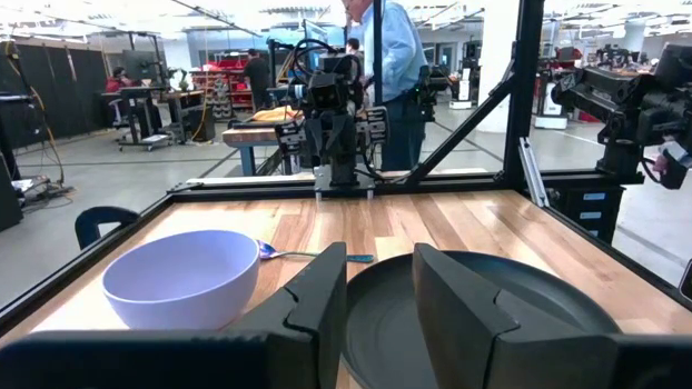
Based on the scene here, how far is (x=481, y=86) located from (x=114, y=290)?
4476 mm

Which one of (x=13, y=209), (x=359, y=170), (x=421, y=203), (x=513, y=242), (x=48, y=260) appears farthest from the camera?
(x=13, y=209)

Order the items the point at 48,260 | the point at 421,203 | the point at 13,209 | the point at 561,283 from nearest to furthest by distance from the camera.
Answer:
the point at 561,283 < the point at 421,203 < the point at 48,260 < the point at 13,209

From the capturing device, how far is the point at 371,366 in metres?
0.318

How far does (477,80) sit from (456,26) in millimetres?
713

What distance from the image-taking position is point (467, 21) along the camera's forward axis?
431.5cm

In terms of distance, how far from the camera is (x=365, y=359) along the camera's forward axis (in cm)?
32.4

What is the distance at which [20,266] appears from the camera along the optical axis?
98.45 inches

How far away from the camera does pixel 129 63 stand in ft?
15.774

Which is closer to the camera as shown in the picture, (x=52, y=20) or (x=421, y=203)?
(x=421, y=203)

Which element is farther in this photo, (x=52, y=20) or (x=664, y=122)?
(x=52, y=20)

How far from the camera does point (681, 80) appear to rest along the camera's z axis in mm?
607

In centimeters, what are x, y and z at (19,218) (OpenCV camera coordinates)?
(-286.6, 21.0, 318.6)

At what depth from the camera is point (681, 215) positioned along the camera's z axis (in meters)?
2.631

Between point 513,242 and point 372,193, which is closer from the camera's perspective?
point 513,242

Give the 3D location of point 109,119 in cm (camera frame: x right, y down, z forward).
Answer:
(-331.7, -105.4, 508.9)

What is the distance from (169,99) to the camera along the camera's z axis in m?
4.913

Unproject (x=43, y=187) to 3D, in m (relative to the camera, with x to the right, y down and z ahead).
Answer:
(-3.180, -0.076, 3.817)

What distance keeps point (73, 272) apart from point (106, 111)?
18.272 feet

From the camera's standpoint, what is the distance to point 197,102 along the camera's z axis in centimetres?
510.4

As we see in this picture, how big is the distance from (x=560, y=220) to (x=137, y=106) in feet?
18.113

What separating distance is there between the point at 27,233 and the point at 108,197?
2.151 ft

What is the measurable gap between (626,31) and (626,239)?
287.4 cm
